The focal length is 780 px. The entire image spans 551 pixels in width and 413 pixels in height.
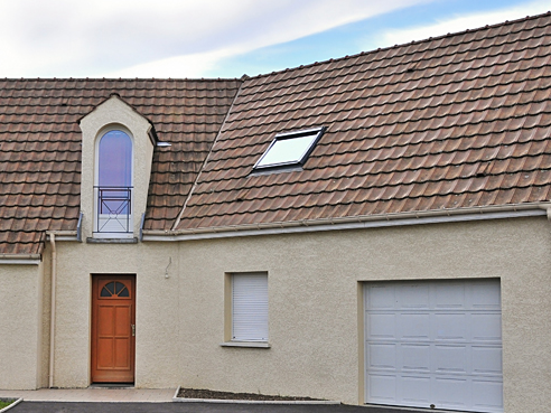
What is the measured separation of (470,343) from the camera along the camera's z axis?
12630 mm

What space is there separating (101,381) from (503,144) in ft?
30.7

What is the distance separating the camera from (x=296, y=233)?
1453 centimetres

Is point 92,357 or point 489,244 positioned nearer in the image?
point 489,244

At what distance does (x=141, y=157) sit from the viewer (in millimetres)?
16715

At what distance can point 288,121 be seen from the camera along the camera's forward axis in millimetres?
17435

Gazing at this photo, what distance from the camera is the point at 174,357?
1600 centimetres

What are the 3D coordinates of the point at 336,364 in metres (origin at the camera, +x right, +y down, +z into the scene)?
(1.07, 2.79, 13.87)

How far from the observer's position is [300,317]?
1444 centimetres

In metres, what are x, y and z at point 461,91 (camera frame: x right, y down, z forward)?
(3.50, -2.17, 15.10)

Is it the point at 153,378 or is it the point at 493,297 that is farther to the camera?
the point at 153,378

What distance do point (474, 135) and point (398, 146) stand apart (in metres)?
1.44

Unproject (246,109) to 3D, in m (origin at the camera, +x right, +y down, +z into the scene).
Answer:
(-0.70, -2.36, 18.96)

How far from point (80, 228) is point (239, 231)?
3516 millimetres

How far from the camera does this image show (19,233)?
52.4 ft

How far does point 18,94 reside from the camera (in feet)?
65.1

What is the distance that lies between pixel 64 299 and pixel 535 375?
9.32 metres

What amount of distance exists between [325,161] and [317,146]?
693 mm

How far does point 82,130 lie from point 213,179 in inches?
120

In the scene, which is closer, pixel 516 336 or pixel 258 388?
pixel 516 336

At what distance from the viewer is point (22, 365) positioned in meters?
15.4
